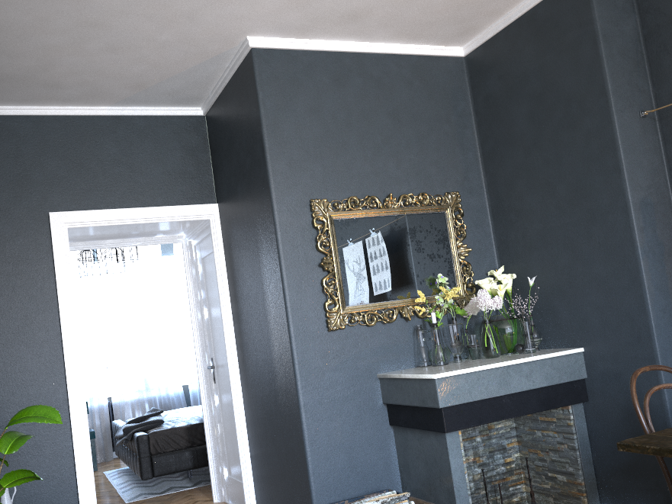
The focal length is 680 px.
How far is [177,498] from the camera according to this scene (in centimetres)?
581

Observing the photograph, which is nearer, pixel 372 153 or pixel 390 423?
pixel 390 423

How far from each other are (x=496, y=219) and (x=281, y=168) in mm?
1475

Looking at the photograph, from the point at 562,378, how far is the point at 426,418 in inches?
31.9

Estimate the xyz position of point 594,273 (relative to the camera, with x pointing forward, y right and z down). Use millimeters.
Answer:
(3715, 1404, 117)

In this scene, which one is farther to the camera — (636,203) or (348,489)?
(348,489)

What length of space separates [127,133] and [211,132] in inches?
22.9

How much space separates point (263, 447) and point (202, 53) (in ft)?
8.21

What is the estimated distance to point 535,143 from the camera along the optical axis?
405 centimetres

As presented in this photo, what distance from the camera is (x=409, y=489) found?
3.81 metres

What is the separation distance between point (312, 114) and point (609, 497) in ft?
9.00

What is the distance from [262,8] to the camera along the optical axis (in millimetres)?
3626

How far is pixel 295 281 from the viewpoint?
12.6 ft

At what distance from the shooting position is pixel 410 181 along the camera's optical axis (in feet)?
14.0

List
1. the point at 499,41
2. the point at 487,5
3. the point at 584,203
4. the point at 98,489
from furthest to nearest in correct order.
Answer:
1. the point at 98,489
2. the point at 499,41
3. the point at 487,5
4. the point at 584,203

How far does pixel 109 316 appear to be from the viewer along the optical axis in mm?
8790

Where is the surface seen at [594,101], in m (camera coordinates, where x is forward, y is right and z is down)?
(3.63, 1.36, -0.80)

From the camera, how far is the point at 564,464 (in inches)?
152

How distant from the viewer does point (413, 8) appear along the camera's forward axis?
3.90 meters

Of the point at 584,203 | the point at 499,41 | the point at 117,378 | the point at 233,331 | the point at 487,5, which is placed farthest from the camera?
the point at 117,378

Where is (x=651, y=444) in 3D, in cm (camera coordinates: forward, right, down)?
(234, 108, 66)

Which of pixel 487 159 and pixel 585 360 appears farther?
pixel 487 159

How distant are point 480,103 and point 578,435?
216 cm
